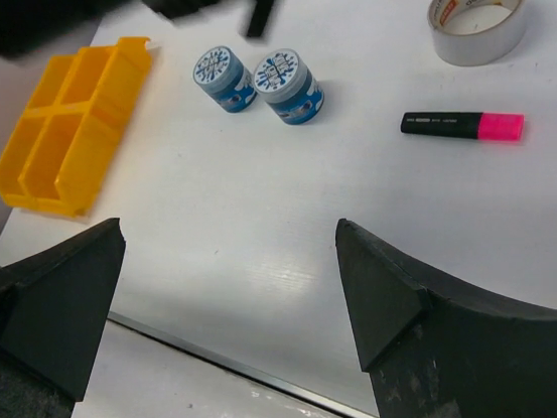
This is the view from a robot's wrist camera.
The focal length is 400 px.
how far left or right do the fingers have to go to be in line with the pink highlighter
=> Right by 22.8 centimeters.
How far forward must the end effector still travel before its fingertips come level with the pink highlighter?
=> 18.8 centimeters.
